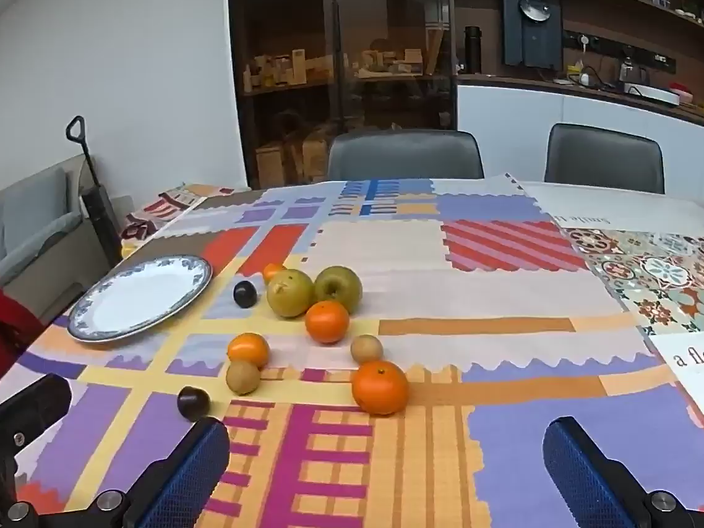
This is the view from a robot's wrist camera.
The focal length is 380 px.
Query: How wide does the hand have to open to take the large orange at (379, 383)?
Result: Approximately 1.6 inches
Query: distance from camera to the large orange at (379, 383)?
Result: Approximately 10.4 inches
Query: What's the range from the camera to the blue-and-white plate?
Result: Approximately 17.2 inches
